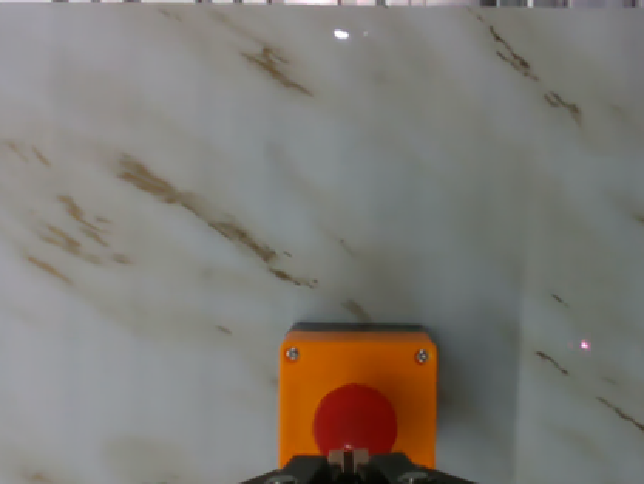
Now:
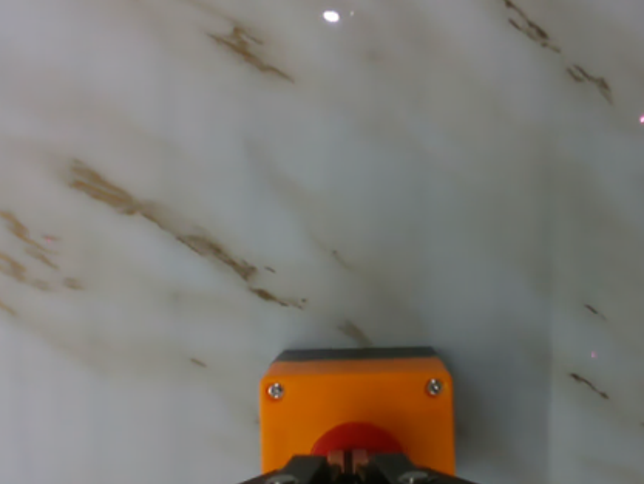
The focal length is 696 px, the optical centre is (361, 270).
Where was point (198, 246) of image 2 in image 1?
[227, 232]
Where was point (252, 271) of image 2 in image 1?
[272, 254]
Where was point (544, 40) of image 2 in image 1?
[525, 70]
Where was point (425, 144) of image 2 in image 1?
[422, 153]
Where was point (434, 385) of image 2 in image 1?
[422, 355]
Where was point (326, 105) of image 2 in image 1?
[340, 117]
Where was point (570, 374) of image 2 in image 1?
[537, 352]
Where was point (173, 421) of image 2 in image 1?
[200, 379]
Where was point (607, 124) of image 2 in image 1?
[577, 143]
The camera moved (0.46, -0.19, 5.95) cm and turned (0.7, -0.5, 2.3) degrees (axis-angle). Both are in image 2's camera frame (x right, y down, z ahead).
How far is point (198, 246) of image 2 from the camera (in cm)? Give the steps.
Same point in image 1: (227, 232)
Lens distortion: small
With the camera's turn undone = (227, 232) rotated by (-0.7, 0.5, -2.3) degrees = (232, 246)
Parallax in x = 232 − 198 = 34 px
Pixels from centre = 232 − 361 = -129 px
Depth = (focal length × move right − pixels from centre × move ahead) ÷ parallax = (696 × 0.46 − (-129) × 5.95) ÷ 34 = (320.16 − (-767.55)) ÷ 34 = 1087.71 ÷ 34 = 32.0 cm
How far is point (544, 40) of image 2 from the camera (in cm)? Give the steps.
Same point in image 1: (525, 70)
Lens distortion: small
With the camera's turn undone = (525, 70) rotated by (-0.7, 0.5, -2.3) degrees = (523, 72)
Parallax in y = 72 − 40 = 32 px
Pixels from centre = 72 − 270 = -198 px
Depth = (focal length × move down − pixels from centre × move ahead) ÷ parallax = (696 × (-0.19) − (-198) × 5.95) ÷ 32 = (-132.24 − (-1178.1)) ÷ 32 = 1045.86 ÷ 32 = 32.7 cm
